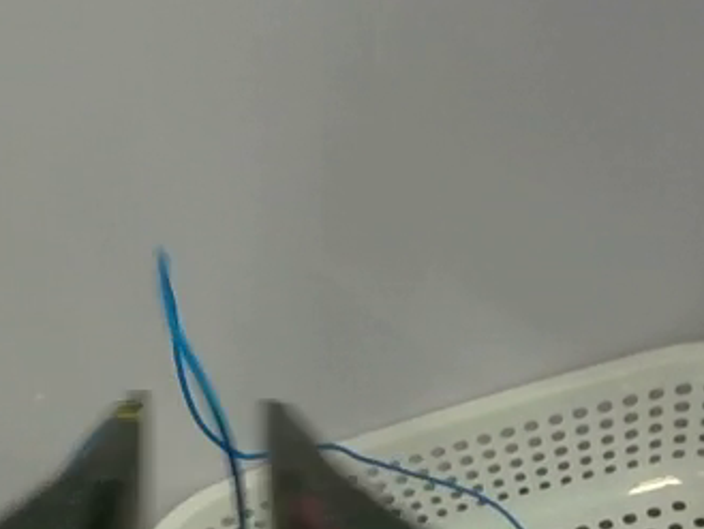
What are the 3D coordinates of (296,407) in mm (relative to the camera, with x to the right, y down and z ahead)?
(-27, 69, 401)

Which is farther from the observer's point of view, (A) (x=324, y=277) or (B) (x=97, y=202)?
(A) (x=324, y=277)

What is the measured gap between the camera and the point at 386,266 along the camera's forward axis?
348mm

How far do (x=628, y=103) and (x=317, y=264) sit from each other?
0.126 metres

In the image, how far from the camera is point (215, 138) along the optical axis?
287mm

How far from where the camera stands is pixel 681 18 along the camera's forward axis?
0.969 feet

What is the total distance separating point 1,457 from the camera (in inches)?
15.06

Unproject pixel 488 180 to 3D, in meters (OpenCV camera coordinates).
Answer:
(0.050, -0.031, 0.327)

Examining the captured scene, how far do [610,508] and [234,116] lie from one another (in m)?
0.297

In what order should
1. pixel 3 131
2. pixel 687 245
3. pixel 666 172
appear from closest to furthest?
pixel 3 131, pixel 666 172, pixel 687 245

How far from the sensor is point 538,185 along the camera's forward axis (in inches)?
13.15

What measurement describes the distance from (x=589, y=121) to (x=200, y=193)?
5.57 inches

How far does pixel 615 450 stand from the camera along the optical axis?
440 millimetres

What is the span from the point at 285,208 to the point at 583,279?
5.52 inches

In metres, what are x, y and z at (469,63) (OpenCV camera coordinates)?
(0.038, -0.066, 0.289)

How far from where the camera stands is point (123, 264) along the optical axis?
31.7cm

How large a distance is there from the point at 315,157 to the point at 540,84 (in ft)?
0.262

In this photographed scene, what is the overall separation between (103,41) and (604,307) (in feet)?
0.821

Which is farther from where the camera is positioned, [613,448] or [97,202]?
[613,448]

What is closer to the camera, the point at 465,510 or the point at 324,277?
the point at 324,277

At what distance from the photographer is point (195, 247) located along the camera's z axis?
319 mm

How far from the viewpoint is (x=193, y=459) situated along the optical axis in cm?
41.5

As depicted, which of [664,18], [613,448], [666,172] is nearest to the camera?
[664,18]
